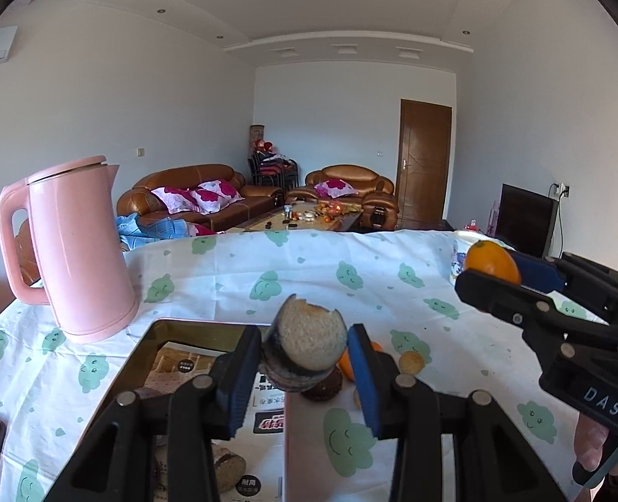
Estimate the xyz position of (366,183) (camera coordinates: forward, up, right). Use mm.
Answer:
(3718, 1002, 845)

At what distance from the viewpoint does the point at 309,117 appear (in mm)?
4082

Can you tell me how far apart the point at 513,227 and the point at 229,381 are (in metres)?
2.023

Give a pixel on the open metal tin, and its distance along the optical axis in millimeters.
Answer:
(192,332), 251 millimeters

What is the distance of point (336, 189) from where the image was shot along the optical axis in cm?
346.3

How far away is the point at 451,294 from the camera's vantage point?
40.5 cm

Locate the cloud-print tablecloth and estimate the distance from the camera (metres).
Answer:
[402,272], 0.475 metres

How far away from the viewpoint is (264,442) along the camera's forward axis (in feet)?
0.541

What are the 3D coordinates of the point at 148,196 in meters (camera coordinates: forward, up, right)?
(2.104, 0.528, -1.498)

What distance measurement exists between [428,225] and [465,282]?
4.423 metres

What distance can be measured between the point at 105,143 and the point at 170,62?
135.6cm

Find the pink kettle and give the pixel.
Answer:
[76, 255]

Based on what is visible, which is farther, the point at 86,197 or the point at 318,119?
the point at 318,119

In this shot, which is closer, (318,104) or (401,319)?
(401,319)

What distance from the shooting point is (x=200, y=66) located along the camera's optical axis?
2742 mm

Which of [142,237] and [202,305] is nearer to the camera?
[202,305]

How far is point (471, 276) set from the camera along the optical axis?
0.356 feet

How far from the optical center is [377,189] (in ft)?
12.033

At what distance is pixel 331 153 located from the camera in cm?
418.5

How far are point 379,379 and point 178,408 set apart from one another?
0.208 ft
